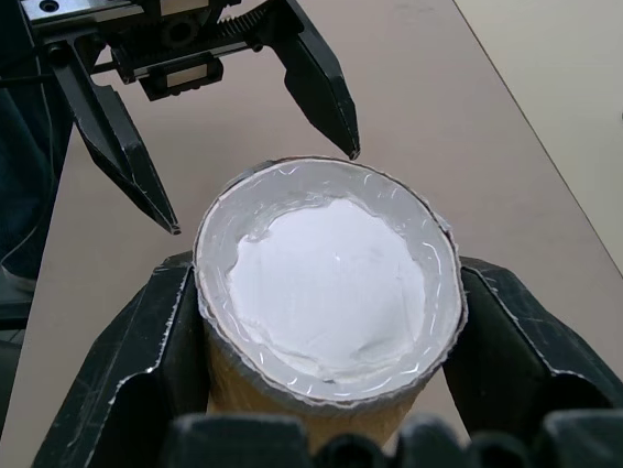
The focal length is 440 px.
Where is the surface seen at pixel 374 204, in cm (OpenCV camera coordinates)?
(1.3, -0.6, 9.1)

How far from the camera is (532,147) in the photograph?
0.355 meters

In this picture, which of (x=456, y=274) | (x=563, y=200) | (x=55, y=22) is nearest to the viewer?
(x=456, y=274)

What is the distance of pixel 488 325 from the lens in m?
0.076

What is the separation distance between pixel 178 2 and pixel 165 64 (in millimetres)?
27

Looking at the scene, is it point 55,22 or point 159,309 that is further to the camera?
point 55,22

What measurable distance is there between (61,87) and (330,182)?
0.100 meters

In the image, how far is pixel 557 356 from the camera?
0.063 m

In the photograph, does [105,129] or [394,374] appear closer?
[394,374]

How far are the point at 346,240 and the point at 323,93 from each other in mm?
103

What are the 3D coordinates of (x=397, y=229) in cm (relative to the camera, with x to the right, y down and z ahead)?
(1.7, -0.1, 8.8)

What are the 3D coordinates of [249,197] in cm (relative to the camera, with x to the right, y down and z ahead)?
(-1.3, -0.7, 8.8)

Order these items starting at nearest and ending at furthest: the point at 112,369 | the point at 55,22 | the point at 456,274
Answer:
the point at 112,369
the point at 456,274
the point at 55,22

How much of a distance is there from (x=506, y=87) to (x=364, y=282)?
389 millimetres

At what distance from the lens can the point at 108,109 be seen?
0.448 ft

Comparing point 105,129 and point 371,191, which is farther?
point 105,129

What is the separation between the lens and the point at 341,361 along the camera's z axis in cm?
7.2

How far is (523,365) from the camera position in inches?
2.60

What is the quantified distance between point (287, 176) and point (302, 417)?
48 millimetres

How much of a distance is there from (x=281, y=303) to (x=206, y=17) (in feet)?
0.453

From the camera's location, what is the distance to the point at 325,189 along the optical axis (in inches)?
3.64

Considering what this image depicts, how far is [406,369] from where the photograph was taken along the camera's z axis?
7.1 cm

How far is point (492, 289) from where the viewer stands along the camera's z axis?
7.8cm
